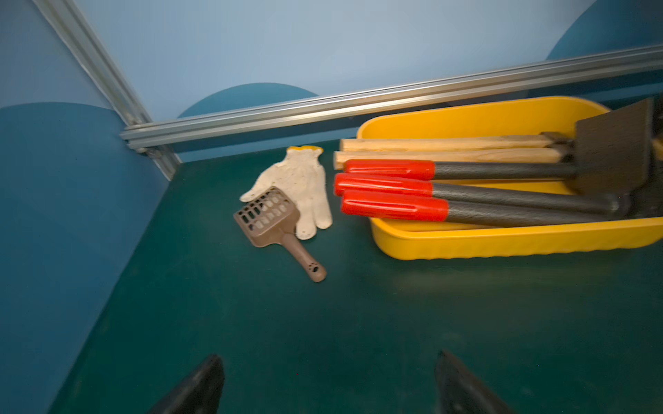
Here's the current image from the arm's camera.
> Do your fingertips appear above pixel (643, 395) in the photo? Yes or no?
Yes.
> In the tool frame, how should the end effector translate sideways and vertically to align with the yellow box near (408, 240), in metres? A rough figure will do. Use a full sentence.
To center the yellow box near (408, 240) on the tool axis, the gripper moves 0.09 m to the right and 0.04 m down.
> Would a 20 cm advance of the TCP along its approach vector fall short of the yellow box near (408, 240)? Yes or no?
no
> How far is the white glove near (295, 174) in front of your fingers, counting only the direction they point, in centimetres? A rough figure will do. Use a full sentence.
Looking down the gripper's axis, the fingertips are behind the white glove near (295, 174) by 35 cm.
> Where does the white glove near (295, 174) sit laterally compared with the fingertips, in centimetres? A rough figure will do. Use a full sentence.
Seen from the wrist camera, the white glove near (295, 174) is offset from the fingertips by 6 cm to the left.
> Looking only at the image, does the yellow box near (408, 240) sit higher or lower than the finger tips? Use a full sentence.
The yellow box near (408, 240) is higher in the image.
